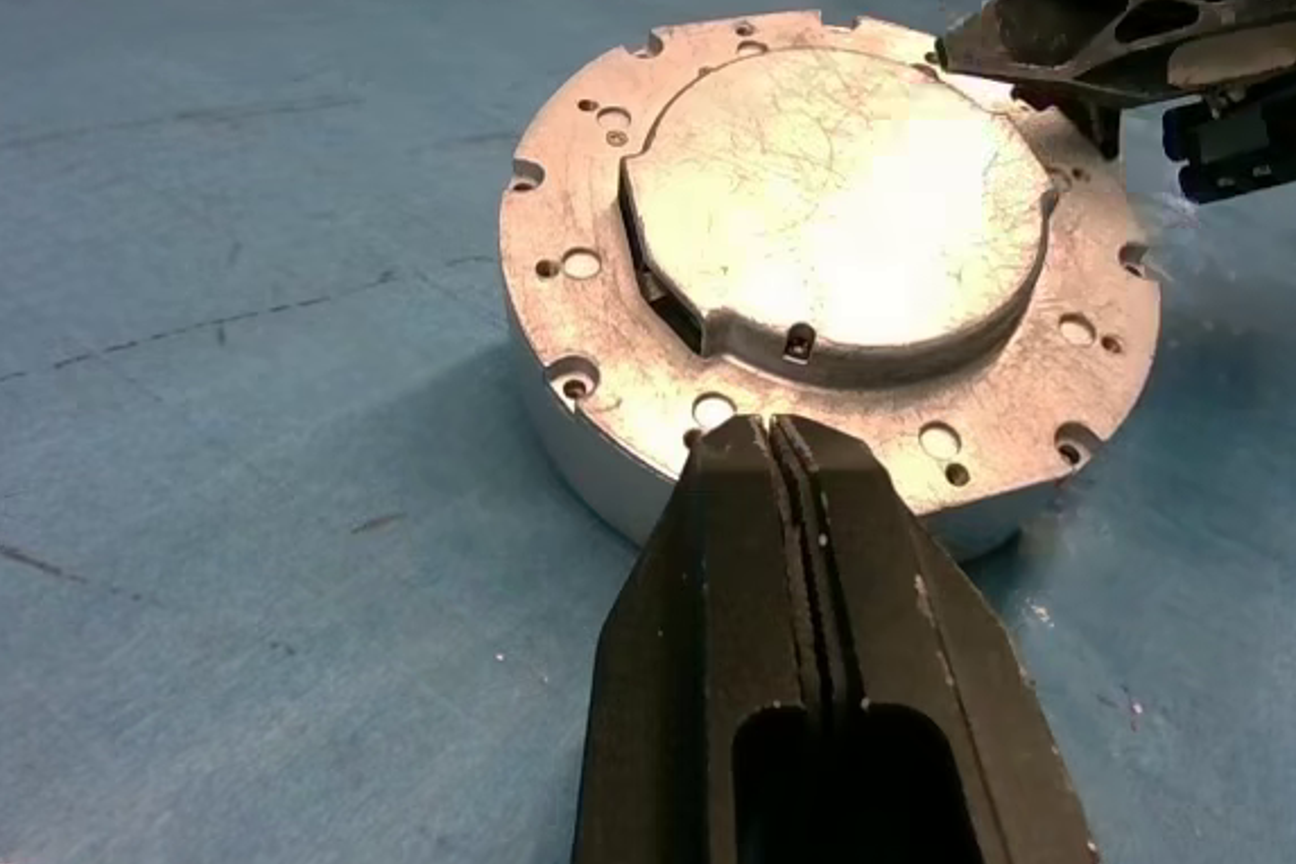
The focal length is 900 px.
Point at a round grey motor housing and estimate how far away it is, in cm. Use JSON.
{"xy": [645, 453], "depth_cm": 10.7}
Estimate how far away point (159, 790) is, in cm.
8.9
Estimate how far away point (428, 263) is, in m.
0.179
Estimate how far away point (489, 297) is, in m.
0.173
